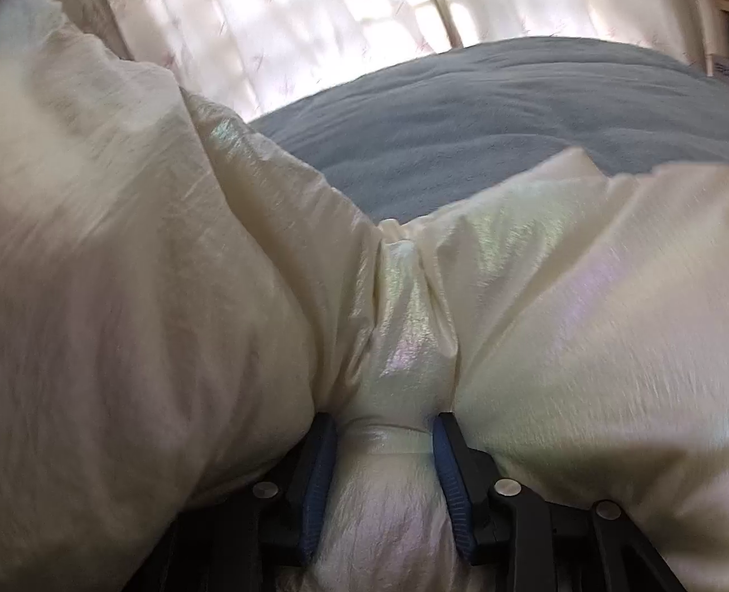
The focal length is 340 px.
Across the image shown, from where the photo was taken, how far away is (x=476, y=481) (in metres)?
0.076

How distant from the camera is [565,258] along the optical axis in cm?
12.2

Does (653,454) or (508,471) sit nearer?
(653,454)

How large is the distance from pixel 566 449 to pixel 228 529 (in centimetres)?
9.3

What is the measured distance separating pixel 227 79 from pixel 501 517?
4.987ft

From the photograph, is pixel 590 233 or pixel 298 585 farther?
pixel 590 233

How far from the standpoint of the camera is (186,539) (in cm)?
5.6

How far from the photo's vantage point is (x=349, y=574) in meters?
0.067

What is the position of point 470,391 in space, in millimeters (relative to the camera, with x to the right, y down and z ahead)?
(37, 33, 114)

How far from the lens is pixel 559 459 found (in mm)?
82

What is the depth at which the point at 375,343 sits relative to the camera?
12.1cm

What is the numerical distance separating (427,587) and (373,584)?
0.014m

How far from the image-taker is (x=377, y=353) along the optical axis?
12.0cm

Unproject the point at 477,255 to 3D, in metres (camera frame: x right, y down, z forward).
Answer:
(0.046, -0.017, 0.136)

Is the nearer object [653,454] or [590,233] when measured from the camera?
[653,454]

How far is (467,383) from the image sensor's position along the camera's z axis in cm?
11.6

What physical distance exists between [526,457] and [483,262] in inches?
3.03
